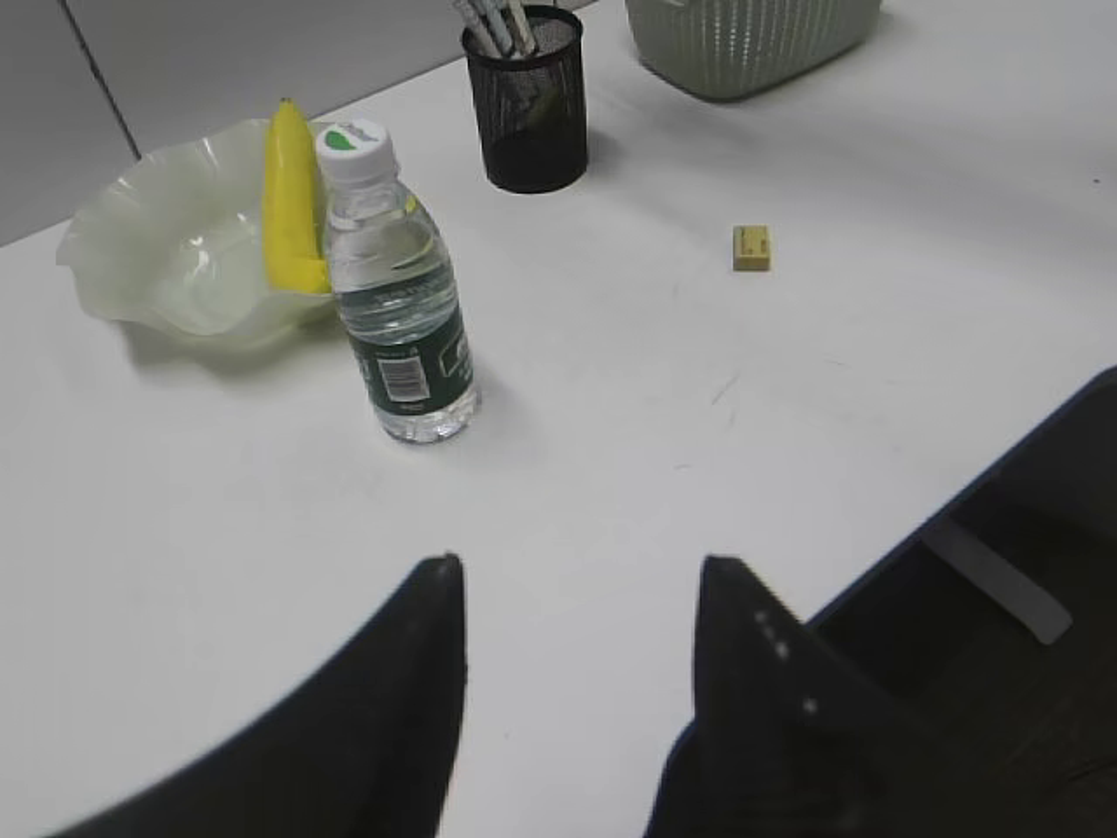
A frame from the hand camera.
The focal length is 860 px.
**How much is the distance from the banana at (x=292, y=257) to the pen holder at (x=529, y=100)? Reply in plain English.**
Somewhere around 18.6 centimetres.

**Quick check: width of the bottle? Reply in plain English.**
About 5.5 centimetres, judging by the image.

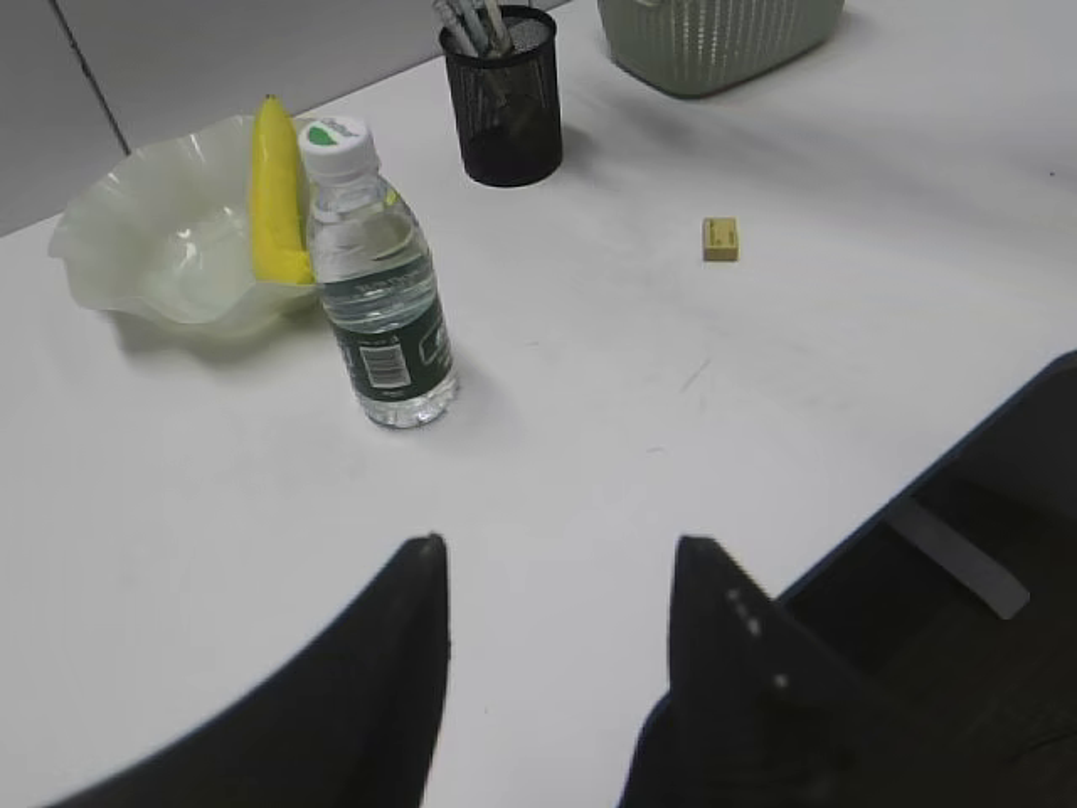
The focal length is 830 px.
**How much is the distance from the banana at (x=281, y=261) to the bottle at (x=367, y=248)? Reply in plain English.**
Somewhere around 15.3 centimetres.

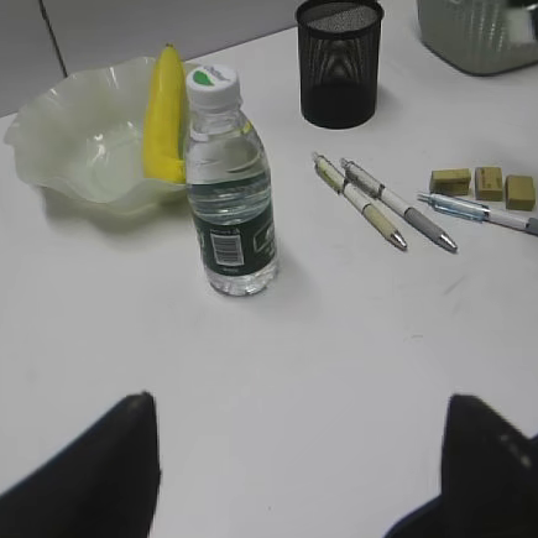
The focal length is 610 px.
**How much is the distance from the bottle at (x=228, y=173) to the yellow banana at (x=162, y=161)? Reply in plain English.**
Somewhere around 15.5 centimetres.

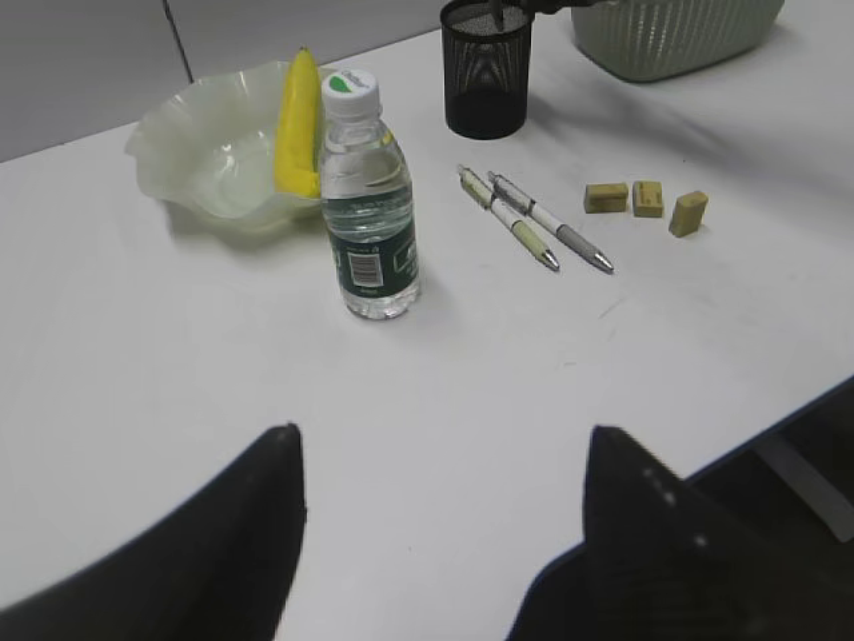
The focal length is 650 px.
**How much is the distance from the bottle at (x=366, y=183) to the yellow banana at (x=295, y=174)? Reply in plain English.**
Somewhere around 15.6 centimetres.

